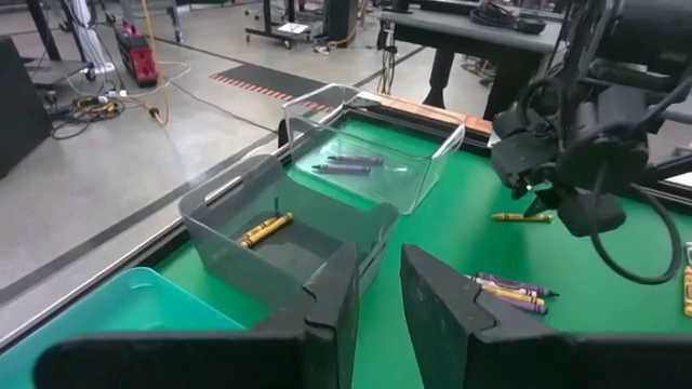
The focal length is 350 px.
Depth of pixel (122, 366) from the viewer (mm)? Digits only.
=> 35
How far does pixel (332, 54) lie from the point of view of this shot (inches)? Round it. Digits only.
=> 158
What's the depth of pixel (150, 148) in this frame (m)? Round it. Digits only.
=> 2.19
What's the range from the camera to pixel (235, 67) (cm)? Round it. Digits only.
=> 346
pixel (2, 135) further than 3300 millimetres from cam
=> no
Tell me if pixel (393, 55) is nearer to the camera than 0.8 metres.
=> no
